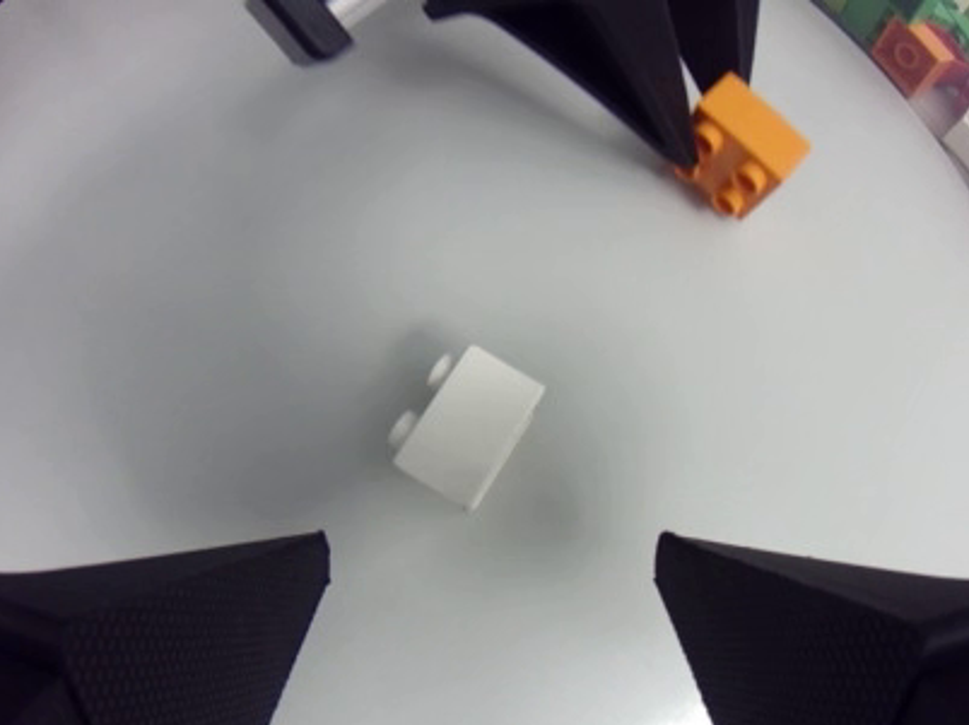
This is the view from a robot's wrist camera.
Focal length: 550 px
A ruler laid along the white brick would read about 3.1 centimeters.
The white brick sits 11.5 centimeters from the camera.
The breadth of the white brick is about 2.0 centimeters.
